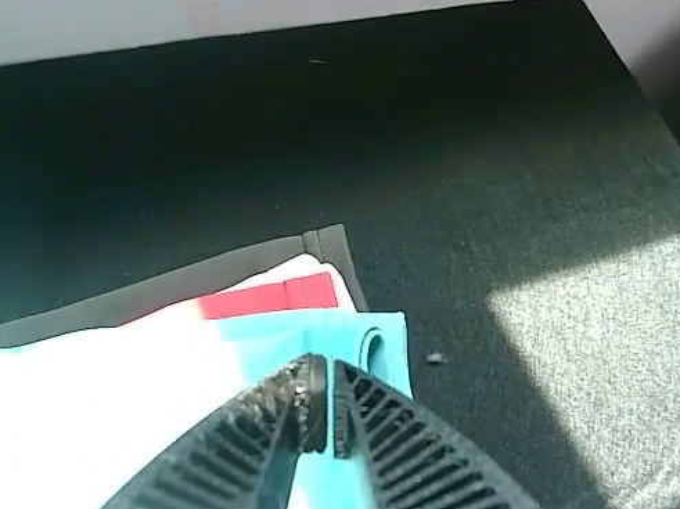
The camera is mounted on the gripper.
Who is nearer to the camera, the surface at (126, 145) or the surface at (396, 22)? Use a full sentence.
Depth-wise, of the surface at (126, 145) and the surface at (396, 22), the nearer is the surface at (126, 145).
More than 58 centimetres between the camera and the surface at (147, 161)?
No.
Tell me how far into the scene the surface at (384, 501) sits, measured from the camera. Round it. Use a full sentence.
The distance from the camera to the surface at (384, 501) is 9 centimetres.
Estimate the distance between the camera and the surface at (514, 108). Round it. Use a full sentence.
The picture puts the surface at (514, 108) at a depth of 37 centimetres.
